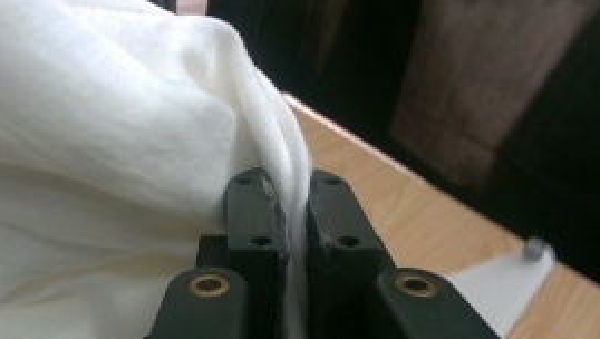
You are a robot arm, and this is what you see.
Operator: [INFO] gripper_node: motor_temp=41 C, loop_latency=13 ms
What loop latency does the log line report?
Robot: 13 ms
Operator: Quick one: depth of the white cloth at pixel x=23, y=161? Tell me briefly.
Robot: I'd say 0.12 m.
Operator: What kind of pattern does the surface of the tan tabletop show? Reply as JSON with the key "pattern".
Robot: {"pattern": "wood grain"}
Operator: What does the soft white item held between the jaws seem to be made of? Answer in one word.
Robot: Fabric
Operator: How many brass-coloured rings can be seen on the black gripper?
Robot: There are two brass-coloured rings.
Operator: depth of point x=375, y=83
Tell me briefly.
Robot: Depth: 1.49 m.
